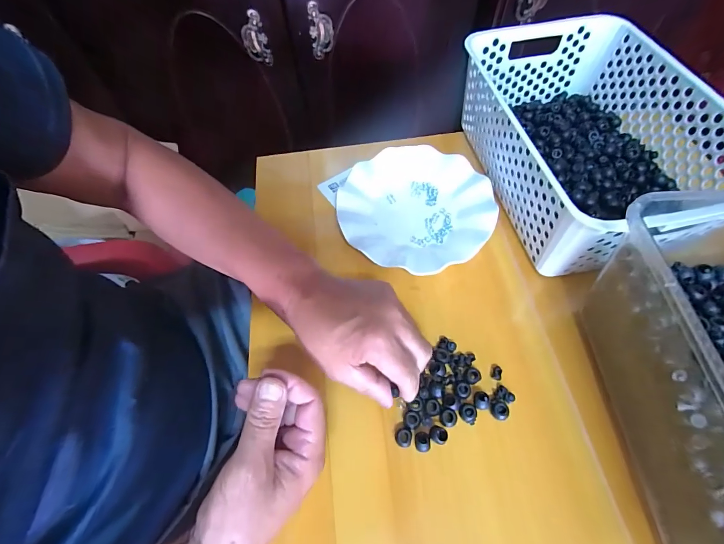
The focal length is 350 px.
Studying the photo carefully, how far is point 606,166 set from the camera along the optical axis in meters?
0.415

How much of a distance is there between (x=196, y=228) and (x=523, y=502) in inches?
14.36

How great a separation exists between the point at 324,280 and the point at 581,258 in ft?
0.821

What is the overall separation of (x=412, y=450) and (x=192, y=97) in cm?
70.2

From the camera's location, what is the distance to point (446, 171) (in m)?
0.447

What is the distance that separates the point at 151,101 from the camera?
0.654 meters

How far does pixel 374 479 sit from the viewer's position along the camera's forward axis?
31.2cm

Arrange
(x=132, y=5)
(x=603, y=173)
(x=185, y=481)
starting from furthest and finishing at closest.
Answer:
(x=132, y=5) > (x=603, y=173) > (x=185, y=481)

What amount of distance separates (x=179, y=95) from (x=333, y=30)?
310 mm

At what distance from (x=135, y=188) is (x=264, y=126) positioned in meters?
0.467

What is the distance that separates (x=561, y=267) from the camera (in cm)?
35.7

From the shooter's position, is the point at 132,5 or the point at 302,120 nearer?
the point at 132,5

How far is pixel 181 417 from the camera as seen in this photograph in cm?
34.1

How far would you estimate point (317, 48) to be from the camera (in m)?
0.629

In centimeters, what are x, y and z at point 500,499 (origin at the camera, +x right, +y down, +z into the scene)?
(11.3, 18.7, 28.7)

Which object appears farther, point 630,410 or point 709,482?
point 630,410

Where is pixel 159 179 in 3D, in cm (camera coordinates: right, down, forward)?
(-18.1, -8.2, 31.2)

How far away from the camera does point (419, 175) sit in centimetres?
45.3

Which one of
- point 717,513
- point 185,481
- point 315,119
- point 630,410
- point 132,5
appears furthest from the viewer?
point 315,119

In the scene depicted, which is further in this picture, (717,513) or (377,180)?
(377,180)

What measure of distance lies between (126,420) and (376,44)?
734 mm

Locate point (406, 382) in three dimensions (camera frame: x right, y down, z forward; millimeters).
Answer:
(35, 86, 273)

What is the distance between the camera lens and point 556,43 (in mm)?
450
